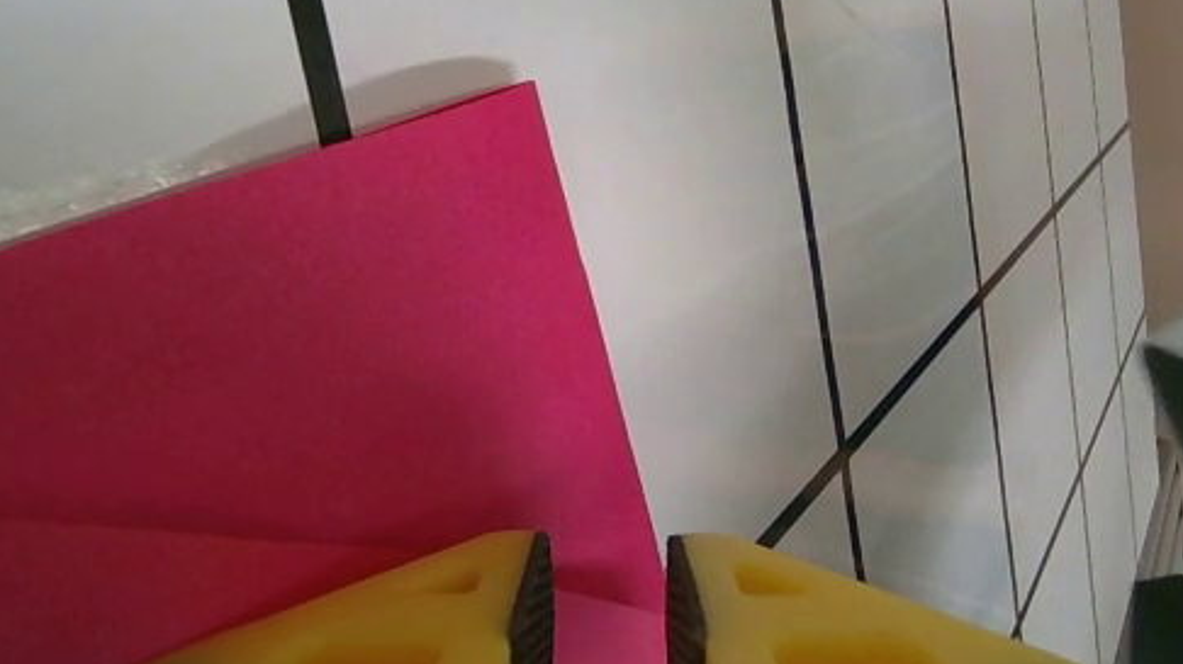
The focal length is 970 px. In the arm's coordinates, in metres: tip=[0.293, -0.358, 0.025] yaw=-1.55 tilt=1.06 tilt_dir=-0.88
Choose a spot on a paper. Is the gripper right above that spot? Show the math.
Paper: at (195, 409)
Spot straight below the gripper: (475, 553)
Offset right in the image ~ -0.035 m
Offset up in the image ~ 0.018 m
Image right, in the arm's axes = (cos(yaw), sin(yaw)) = (cos(-1.55), sin(-1.55)) = (0.021, -1.000)
Image up, in the arm's axes = (-sin(yaw), cos(yaw)) = (1.000, 0.021)
Move = offset right * image right + offset up * image up = -0.035 * (0.021, -1.000) + 0.018 * (1.000, 0.021) = (0.017, 0.035) m
New position = tip + move = (0.293, -0.358) + (0.017, 0.035) = (0.310, -0.323) m
Distance to move = sqrt(0.017**2 + 0.035**2) = 0.039 m
Lined up (within 0.02 m)? 0.039 >= 0.02, so no
